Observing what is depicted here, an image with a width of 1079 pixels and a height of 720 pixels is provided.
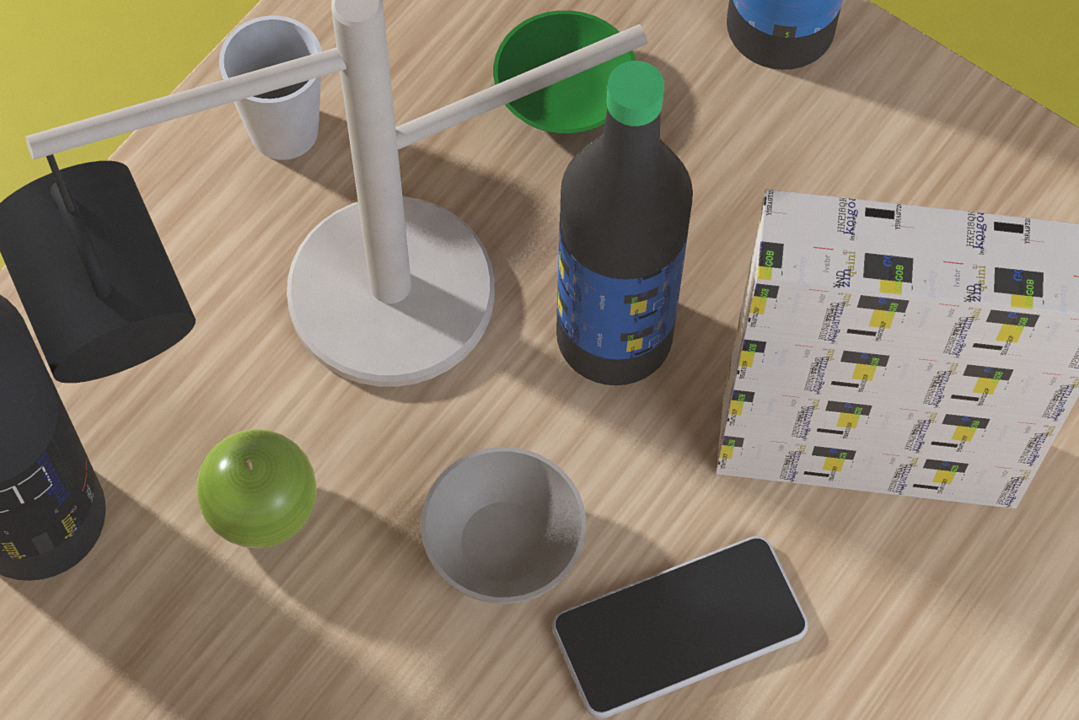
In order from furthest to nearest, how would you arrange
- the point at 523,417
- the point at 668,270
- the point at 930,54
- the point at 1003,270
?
the point at 930,54, the point at 523,417, the point at 668,270, the point at 1003,270

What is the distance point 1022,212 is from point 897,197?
8.3cm

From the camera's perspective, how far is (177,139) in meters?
1.504

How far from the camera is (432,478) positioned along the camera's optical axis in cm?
140.1

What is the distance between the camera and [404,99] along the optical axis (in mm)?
1519

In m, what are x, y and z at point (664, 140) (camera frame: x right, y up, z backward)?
(0.085, 0.149, -1.506)

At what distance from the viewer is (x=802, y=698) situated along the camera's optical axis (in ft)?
4.406

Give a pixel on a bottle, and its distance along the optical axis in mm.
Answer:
(622, 238), 1255 mm

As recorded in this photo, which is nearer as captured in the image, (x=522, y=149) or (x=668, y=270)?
(x=668, y=270)

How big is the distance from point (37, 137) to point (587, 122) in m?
0.470

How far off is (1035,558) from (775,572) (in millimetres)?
164

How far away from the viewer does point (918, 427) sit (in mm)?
1301

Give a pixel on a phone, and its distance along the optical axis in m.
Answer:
(679, 626), 1.353 m

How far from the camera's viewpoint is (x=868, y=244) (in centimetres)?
116.6

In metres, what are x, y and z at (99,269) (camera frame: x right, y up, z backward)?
(-0.239, 0.049, -1.205)

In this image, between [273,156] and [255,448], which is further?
[273,156]

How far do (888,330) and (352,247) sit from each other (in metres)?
0.409

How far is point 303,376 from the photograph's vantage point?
143.1 centimetres

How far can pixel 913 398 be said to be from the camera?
126.6 cm
